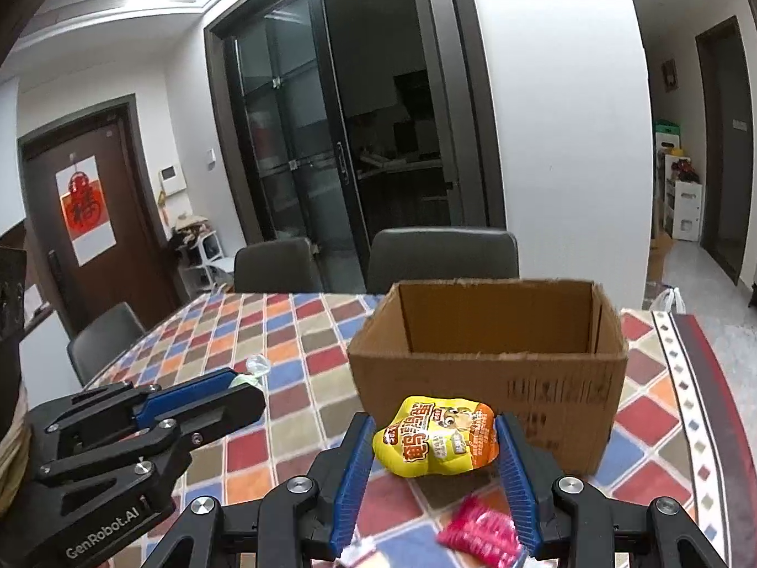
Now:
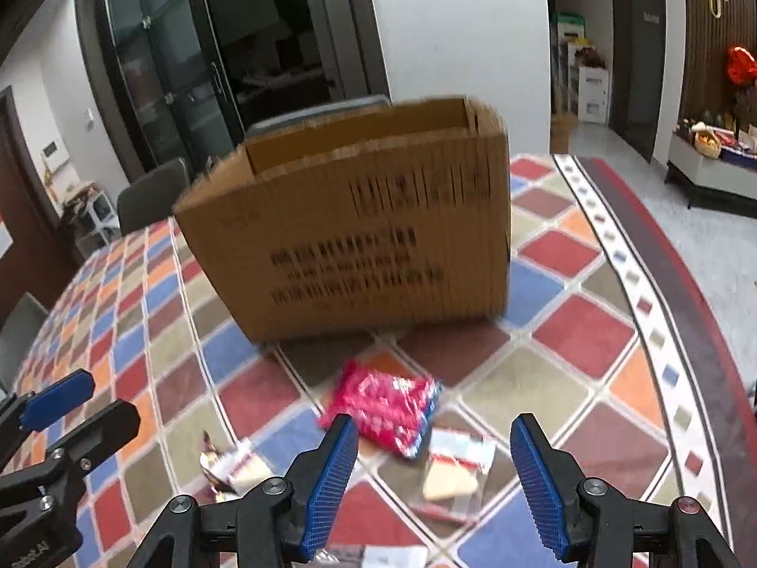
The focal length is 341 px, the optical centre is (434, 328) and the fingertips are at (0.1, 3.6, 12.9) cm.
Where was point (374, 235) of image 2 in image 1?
[516, 414]
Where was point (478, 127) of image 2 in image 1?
[601, 320]
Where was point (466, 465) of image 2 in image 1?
out of view
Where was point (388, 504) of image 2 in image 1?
out of view
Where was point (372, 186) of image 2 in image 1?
[524, 384]
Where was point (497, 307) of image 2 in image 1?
[591, 470]
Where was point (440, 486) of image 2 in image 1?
out of view
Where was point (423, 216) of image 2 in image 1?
[555, 409]
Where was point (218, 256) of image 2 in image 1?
[382, 398]
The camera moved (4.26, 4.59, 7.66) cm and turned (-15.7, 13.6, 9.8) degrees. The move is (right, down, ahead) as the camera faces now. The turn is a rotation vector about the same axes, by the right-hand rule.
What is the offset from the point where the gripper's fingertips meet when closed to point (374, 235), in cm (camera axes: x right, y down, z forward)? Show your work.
Same point in image 1: (516, 414)
Lens distortion: too large to triangulate
Depth by eye ≈ 20.5 cm
Right of the camera ≈ -3.7 cm
Down from the camera ≈ -5.8 cm
From the fingertips = (right, down, depth) − fingertips = (-3.7, -5.8, 20.5) − (0.1, 3.6, 12.9) = (-3.8, -9.4, 7.6) cm
Between the fingers? no
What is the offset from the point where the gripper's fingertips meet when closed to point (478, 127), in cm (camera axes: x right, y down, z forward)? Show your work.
Same point in image 1: (601, 320)
Lens distortion: too large to triangulate
Depth by eye ≈ 25.0 cm
Right of the camera ≈ 3.7 cm
Down from the camera ≈ -17.0 cm
From the fingertips = (right, down, depth) − fingertips = (3.7, -17.0, 25.0) − (0.1, 3.6, 12.9) = (3.6, -20.6, 12.1) cm
Between the fingers? no
